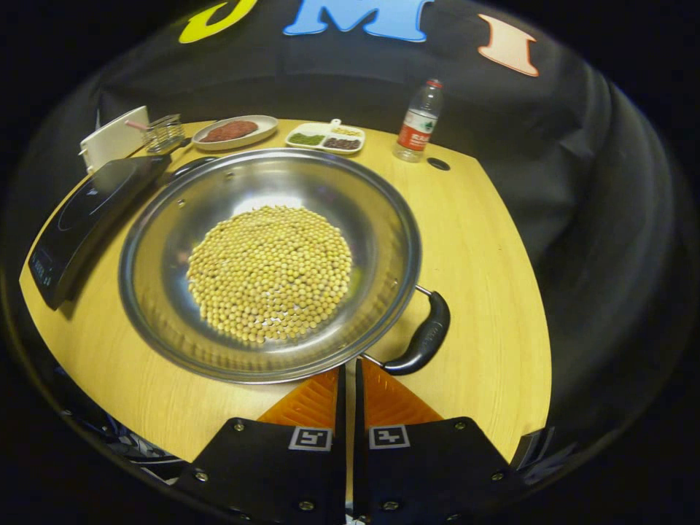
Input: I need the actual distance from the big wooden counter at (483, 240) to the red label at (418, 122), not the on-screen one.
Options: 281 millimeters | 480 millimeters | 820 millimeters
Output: 281 millimeters
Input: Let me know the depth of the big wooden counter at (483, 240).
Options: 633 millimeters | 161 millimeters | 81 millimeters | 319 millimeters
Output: 319 millimeters
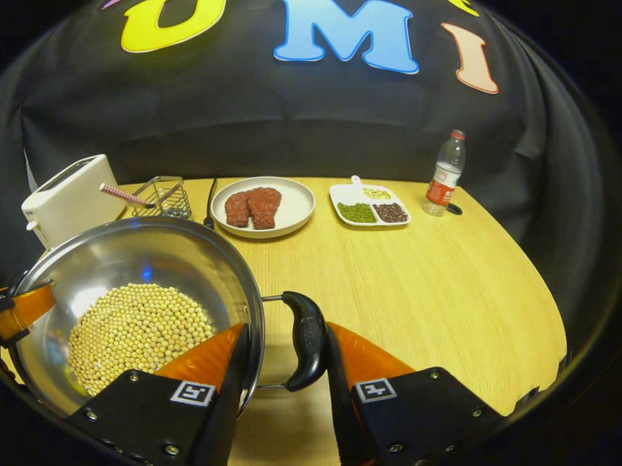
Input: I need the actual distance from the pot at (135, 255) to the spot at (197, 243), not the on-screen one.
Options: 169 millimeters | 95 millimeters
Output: 95 millimeters
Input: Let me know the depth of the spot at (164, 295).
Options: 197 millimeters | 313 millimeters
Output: 197 millimeters
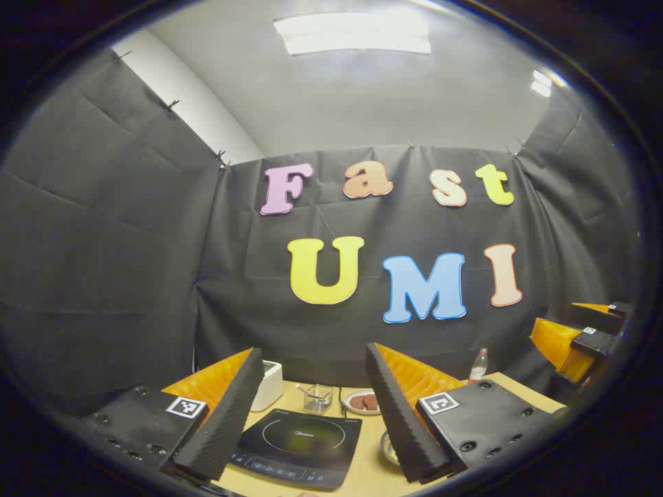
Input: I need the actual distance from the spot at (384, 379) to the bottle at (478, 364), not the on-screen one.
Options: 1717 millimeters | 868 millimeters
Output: 868 millimeters
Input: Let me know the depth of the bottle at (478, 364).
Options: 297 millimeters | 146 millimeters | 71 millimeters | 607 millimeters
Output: 607 millimeters
